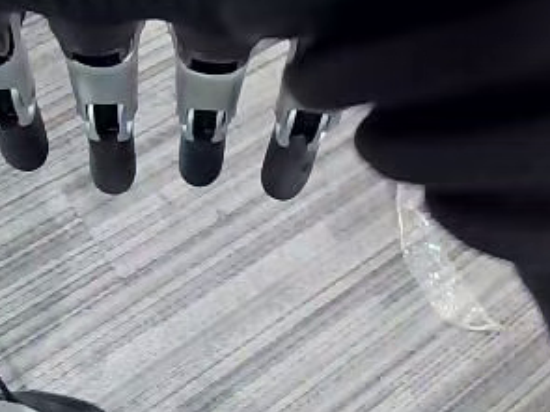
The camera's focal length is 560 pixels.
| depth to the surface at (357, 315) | 64.8 cm |
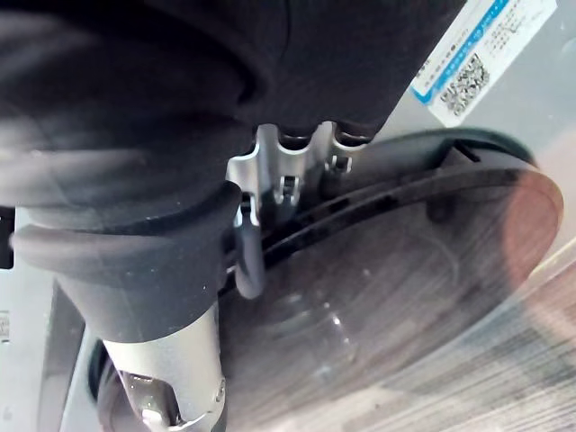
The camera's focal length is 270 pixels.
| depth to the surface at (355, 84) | 7.7 cm |
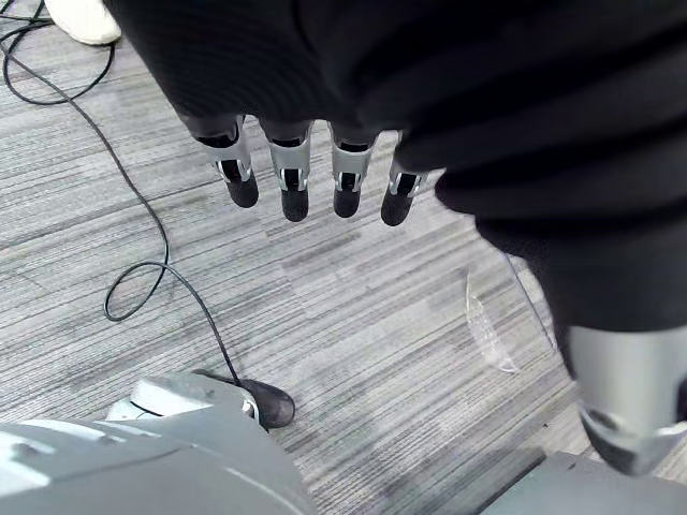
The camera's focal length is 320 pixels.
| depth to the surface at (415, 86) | 5.8 cm |
